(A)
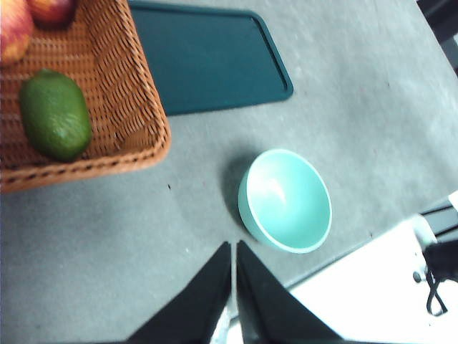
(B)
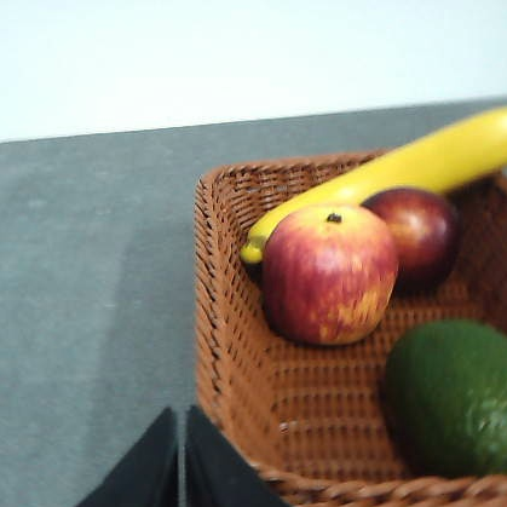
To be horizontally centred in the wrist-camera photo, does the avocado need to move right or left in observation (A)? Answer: right
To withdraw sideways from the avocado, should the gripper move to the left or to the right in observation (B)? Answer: left
